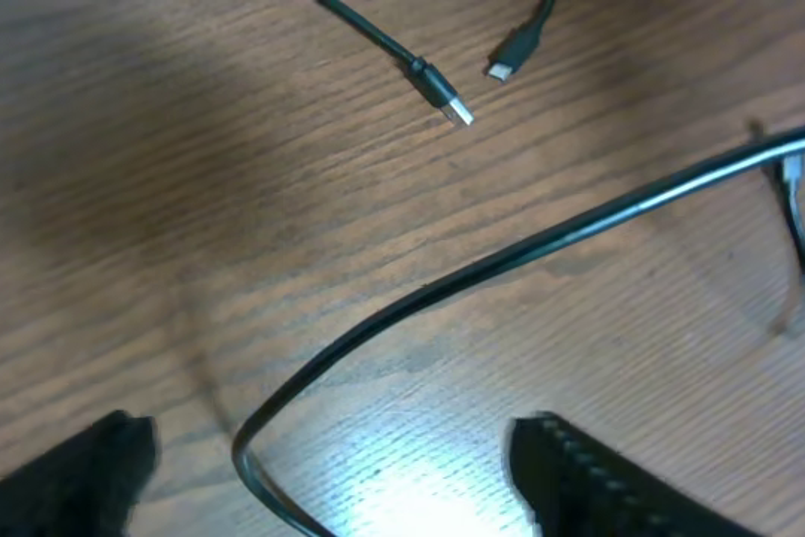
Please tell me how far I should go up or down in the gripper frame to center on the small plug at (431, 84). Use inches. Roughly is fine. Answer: The gripper should go 2 in up.
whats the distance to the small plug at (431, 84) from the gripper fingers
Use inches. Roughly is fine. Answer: About 7 in from the small plug at (431, 84).
